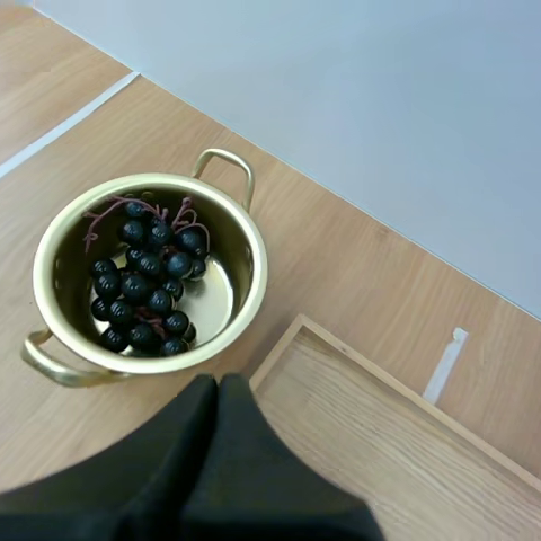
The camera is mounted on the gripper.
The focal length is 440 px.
What depth would a depth sensor at the camera report for the pot located at (220, 303)? [inches] Answer in a sentence. The z-distance from the camera to the pot located at (220, 303) is 14.1 in.
How far is the wooden tray located at (431, 479) from me, looking through this camera? [inches] Answer in a sentence. The image puts the wooden tray located at (431, 479) at a depth of 13.1 in.
What's the minimum gripper opening that fits around the pot located at (220, 303)? [inches] Answer in a sentence. The pot located at (220, 303) has a width of 6.5 in.
